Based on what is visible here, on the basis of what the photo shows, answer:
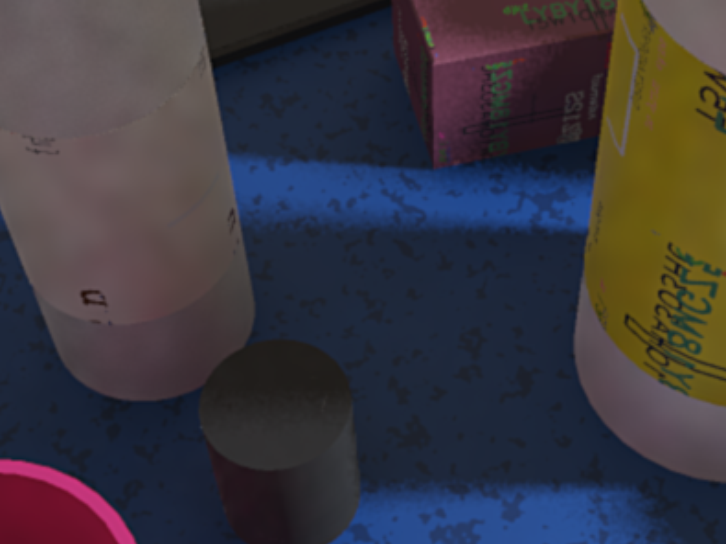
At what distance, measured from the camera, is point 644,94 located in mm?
309

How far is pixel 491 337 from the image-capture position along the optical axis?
0.432m

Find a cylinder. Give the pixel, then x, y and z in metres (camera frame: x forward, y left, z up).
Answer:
(282, 445), at (0.358, 0.020, -0.043)

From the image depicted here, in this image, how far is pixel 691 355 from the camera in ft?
1.170

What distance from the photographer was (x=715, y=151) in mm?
298

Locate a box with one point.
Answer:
[508, 32]

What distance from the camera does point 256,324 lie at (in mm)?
439

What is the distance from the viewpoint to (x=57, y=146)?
33.4 cm

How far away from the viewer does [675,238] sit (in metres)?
0.328

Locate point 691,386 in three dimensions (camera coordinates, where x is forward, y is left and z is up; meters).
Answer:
(0.367, -0.085, -0.030)

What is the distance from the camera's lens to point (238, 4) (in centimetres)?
50.9
